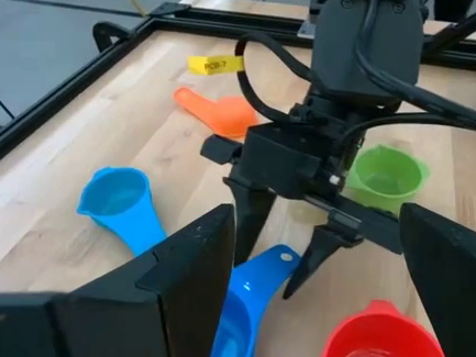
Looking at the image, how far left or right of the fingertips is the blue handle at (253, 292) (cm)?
3.5 centimetres left
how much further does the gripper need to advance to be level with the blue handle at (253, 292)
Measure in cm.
approx. 11.7 centimetres
